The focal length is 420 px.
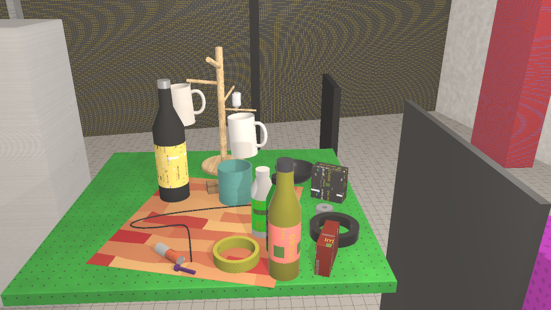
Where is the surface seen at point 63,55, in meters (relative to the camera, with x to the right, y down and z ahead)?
(-0.928, -0.434, 1.844)

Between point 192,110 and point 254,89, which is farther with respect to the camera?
point 254,89

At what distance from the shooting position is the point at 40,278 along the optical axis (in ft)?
2.585

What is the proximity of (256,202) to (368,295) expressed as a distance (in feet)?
4.510

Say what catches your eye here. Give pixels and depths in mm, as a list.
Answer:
- plug (236,99): 1319 mm
- bolt (183,269): 800 mm
- block (212,187): 1095 mm

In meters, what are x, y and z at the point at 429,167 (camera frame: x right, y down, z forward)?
(0.432, 0.035, 1.185)

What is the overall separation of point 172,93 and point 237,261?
55.3cm

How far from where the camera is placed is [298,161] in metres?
1.212

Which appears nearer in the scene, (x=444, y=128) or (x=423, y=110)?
(x=444, y=128)

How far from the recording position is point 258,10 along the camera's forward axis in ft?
8.932

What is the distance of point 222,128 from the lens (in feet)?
3.959

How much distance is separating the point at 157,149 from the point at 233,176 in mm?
196

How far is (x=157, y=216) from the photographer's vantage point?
3.261 ft

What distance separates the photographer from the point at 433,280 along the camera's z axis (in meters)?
1.174

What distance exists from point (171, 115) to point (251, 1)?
1.925 metres

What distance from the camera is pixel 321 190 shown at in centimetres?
106.7

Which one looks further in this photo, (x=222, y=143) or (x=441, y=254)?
(x=222, y=143)

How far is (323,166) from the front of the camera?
1.057m
